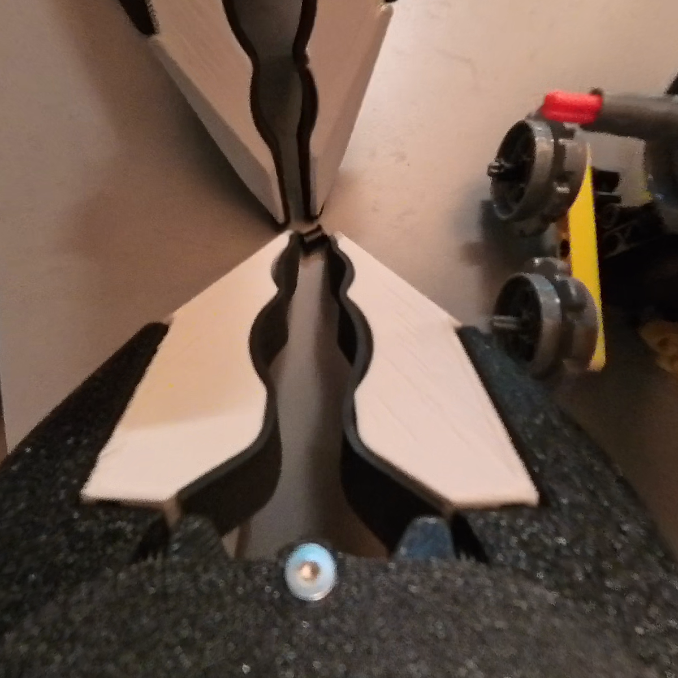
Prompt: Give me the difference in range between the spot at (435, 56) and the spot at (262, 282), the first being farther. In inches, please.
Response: 2.3

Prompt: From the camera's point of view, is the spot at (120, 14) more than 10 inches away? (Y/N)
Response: N

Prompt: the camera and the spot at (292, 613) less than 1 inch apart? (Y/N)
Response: N

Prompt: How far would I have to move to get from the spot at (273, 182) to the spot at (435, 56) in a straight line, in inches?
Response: 3.6

